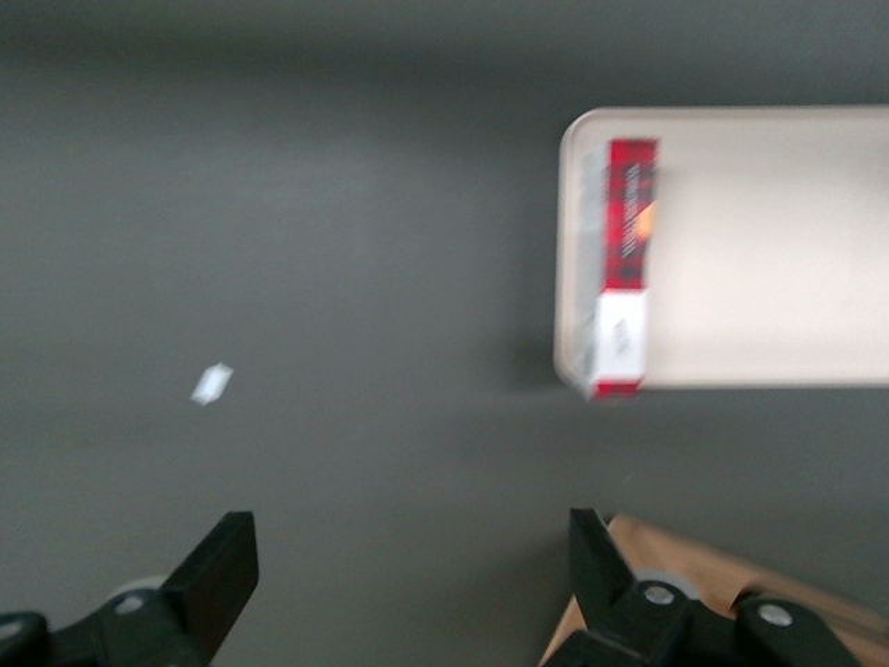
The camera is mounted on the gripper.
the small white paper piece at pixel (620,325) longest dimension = 7.5 centimeters
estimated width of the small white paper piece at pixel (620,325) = 4.1 centimeters
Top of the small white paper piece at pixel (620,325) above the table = 10.0 centimeters
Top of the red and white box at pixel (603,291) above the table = 10.3 centimeters
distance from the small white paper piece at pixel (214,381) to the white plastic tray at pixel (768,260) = 57.7 centimeters
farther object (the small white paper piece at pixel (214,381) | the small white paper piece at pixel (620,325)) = the small white paper piece at pixel (214,381)
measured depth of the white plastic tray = 53.4 centimeters
